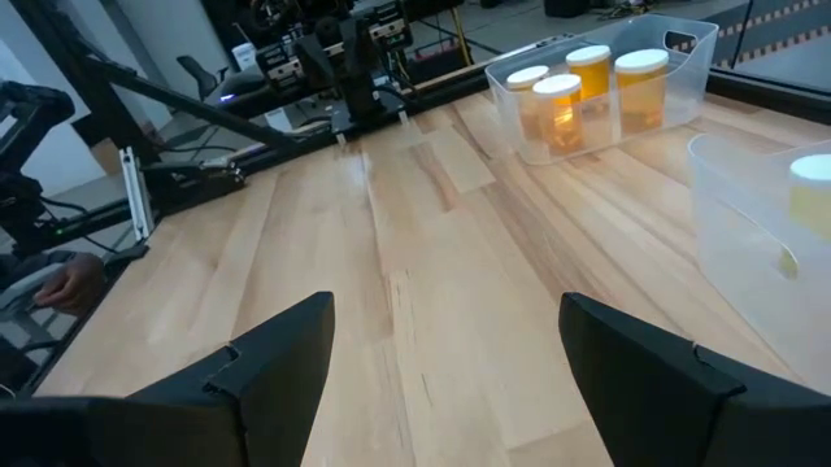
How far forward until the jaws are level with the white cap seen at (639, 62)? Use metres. 0.329
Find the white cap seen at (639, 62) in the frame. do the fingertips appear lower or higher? lower
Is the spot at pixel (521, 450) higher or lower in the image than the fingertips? lower
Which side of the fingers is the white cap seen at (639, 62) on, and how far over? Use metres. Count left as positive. -0.201
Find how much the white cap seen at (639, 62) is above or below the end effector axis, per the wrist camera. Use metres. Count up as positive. 0.070
